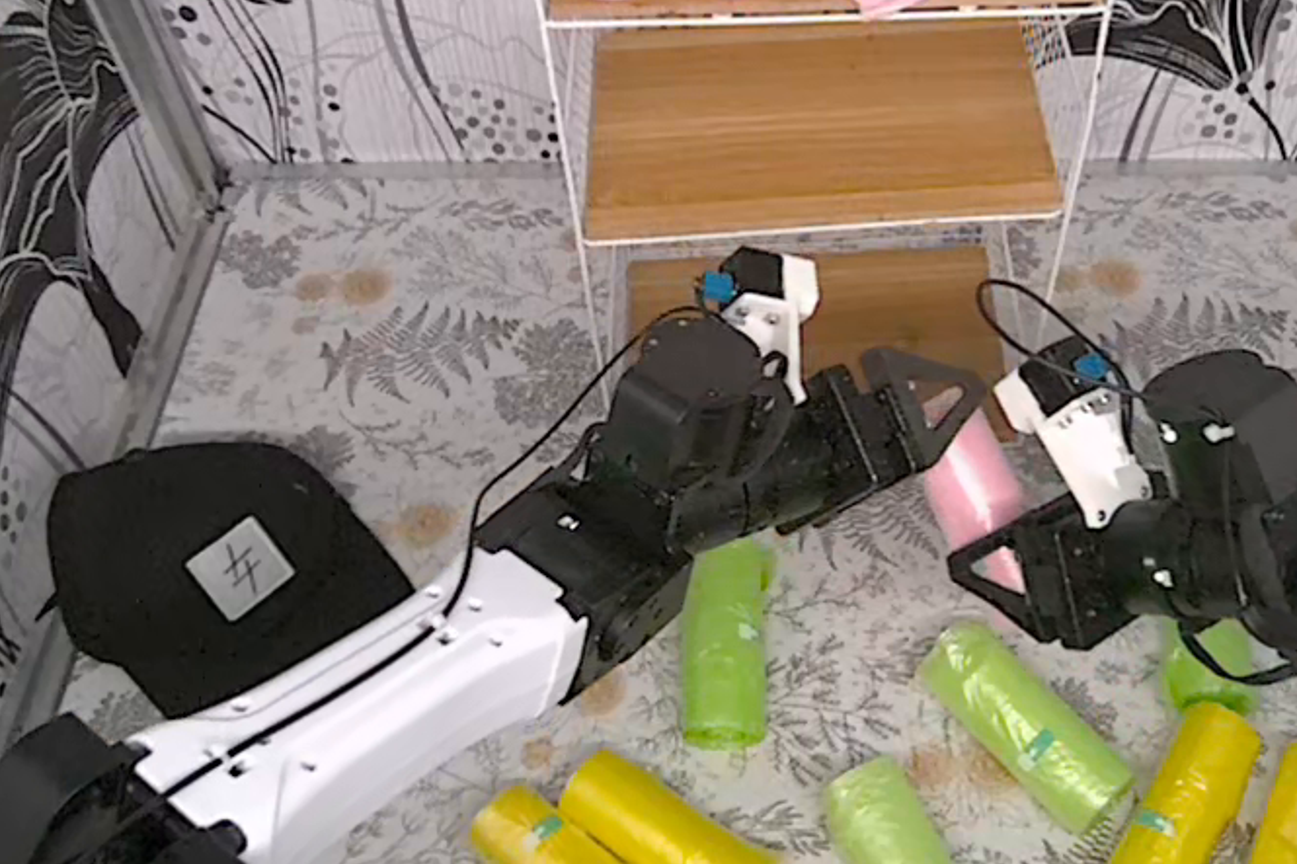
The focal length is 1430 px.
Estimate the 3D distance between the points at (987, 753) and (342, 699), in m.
0.496
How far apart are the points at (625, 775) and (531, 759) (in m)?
0.073
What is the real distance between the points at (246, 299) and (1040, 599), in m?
0.732
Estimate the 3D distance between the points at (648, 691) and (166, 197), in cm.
63.6
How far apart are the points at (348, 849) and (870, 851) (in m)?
0.321
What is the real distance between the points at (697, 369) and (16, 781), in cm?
29.2
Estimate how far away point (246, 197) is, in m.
1.228
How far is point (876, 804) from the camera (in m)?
0.851
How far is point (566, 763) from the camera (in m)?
0.898
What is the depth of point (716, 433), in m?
0.639
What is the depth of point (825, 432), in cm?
71.9
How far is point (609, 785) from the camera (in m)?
0.871
